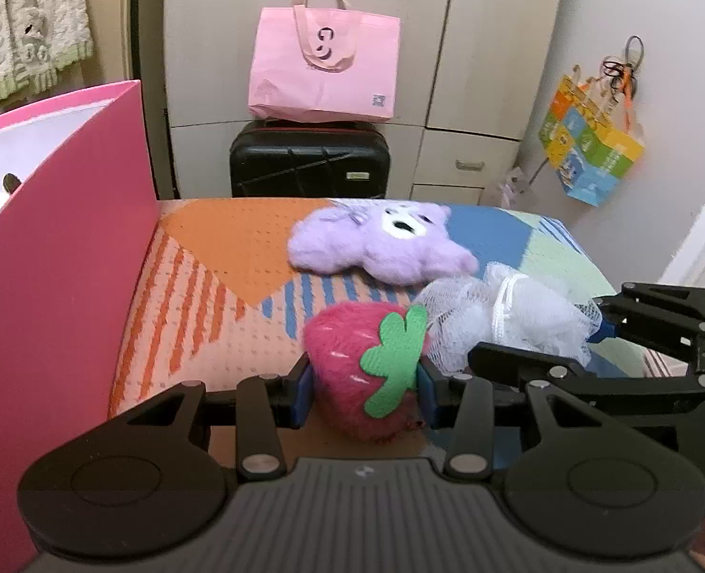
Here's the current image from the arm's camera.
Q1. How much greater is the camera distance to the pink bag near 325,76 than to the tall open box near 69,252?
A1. 54.9 centimetres

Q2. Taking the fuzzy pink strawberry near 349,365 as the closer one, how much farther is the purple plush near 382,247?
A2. 6.8 centimetres

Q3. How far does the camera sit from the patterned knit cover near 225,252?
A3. 22.9 centimetres

